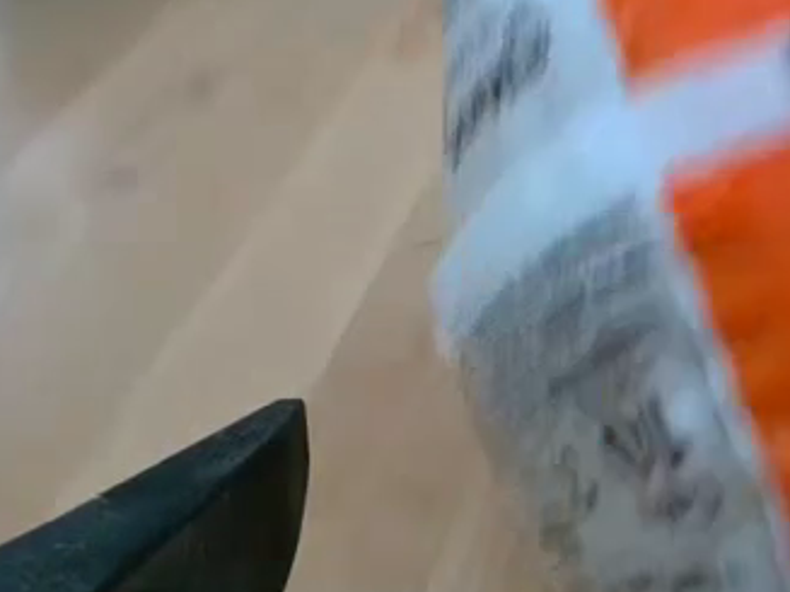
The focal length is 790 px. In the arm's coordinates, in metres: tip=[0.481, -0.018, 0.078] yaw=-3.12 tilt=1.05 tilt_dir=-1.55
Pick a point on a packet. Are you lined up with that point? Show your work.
Packet: at (747, 349)
Spot straight below the gripper: (559, 444)
Gap right in the image: about 0.010 m
Gap up in the image: about -0.022 m, after correcting for the viewing angle (in raw pixels, the point is above the landing spot)
Image right, in the arm's axes = (cos(yaw), sin(yaw)) = (cos(-3.12), sin(-3.12)) = (-1.000, -0.022)
Image up, in the arm's axes = (-sin(yaw), cos(yaw)) = (0.022, -1.000)
Move = gap right * image right + gap up * image up = 0.010 * (-1.000, -0.022) + (-0.022) * (0.022, -1.000) = (-0.010, 0.022) m
Goal = tip + move = (0.481, -0.018) + (-0.010, 0.022) = (0.471, 0.004) m
Length of the move = sqrt((-0.010)^2 + 0.022^2) = 0.024 m
Lined up (within 0.02 m)? 0.024 >= 0.02, so no
